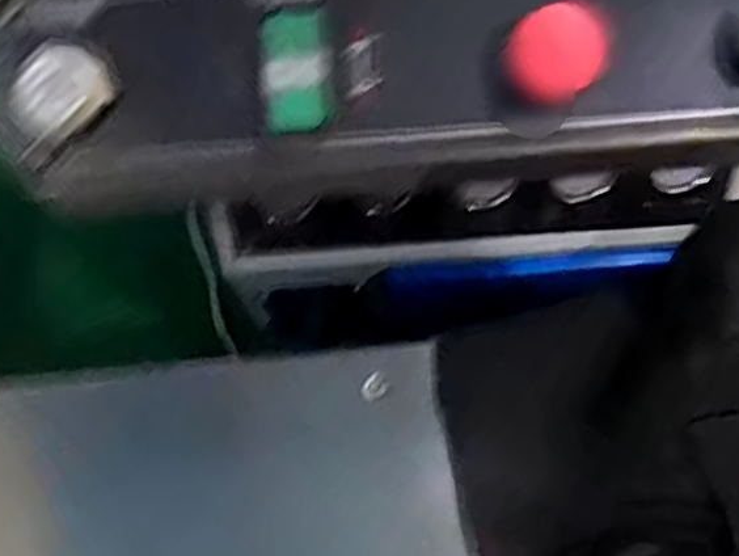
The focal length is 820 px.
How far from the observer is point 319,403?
1.976 ft

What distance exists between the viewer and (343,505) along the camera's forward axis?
22.58 inches

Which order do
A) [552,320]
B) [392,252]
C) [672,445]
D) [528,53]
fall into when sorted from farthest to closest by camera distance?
[392,252] → [552,320] → [672,445] → [528,53]

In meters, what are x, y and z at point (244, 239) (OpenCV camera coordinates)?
(-0.104, -0.032, 0.685)

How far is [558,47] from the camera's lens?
37.6 cm

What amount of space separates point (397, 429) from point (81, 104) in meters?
0.31

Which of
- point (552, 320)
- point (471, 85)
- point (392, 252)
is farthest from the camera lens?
point (392, 252)

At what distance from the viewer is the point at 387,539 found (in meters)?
0.56

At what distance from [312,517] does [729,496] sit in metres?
0.27

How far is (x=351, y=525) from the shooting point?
56.9 centimetres

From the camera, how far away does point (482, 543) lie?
0.55m

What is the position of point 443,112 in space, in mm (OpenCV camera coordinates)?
(40, -91, 450)

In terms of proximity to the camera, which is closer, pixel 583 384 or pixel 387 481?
pixel 583 384

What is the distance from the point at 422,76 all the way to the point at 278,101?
0.10 metres

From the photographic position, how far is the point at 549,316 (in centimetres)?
56.7

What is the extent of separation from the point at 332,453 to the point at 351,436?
0.062 feet

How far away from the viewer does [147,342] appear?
123.9 cm

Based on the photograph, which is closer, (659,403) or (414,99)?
(414,99)

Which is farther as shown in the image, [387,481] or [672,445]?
[387,481]

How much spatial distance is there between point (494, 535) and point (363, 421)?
118mm

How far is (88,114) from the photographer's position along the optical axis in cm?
38.5

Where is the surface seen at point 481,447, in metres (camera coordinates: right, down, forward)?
(0.074, 0.112, 0.540)

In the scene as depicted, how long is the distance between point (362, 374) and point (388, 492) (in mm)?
86
